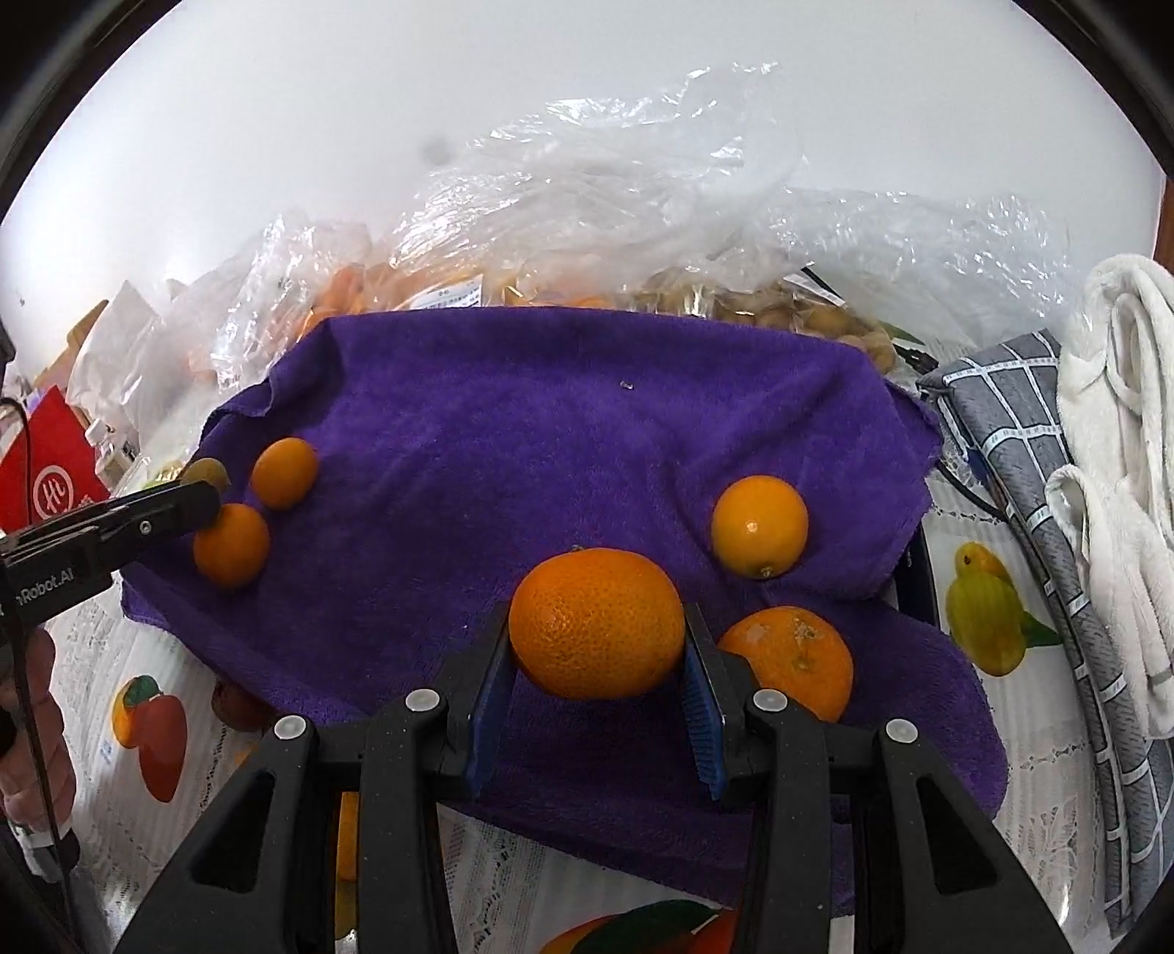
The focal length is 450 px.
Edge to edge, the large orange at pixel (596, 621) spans 1.6 in.
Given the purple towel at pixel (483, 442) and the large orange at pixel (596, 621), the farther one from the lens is the purple towel.
